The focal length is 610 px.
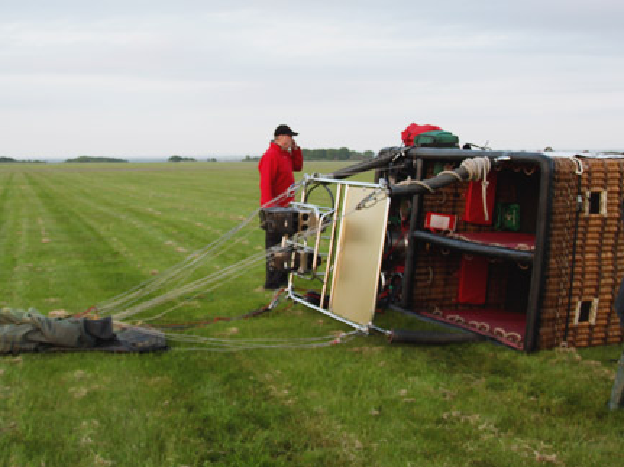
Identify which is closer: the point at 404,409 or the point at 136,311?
the point at 404,409

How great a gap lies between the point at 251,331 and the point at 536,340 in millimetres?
2951

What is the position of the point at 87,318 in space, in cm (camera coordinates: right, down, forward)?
(-226, 85, 615)

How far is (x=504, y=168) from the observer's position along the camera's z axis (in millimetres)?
7863

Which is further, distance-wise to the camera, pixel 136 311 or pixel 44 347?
pixel 136 311

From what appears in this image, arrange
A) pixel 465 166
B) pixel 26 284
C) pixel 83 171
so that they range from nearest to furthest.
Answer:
pixel 465 166 → pixel 26 284 → pixel 83 171

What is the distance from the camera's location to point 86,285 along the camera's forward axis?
918 centimetres

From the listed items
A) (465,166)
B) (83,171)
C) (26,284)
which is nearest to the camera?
(465,166)

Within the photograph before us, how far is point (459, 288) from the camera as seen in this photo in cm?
809

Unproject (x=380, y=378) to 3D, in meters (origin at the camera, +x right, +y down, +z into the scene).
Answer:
(0.58, 1.24, 5.52)

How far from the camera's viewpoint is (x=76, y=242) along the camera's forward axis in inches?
541

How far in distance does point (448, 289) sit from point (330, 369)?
279 cm

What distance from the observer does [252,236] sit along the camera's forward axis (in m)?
14.9

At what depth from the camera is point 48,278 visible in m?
9.66

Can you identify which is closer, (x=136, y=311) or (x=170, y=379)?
(x=170, y=379)

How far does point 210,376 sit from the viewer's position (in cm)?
550

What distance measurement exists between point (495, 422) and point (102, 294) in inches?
231

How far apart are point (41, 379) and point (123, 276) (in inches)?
182

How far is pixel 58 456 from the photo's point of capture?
3.96m

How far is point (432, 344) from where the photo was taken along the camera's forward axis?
6.48m

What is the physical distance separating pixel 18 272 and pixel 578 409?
8699 millimetres

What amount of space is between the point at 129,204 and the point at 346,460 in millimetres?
21292

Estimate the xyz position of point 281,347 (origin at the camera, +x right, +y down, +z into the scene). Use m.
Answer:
(-0.32, 1.15, 6.39)
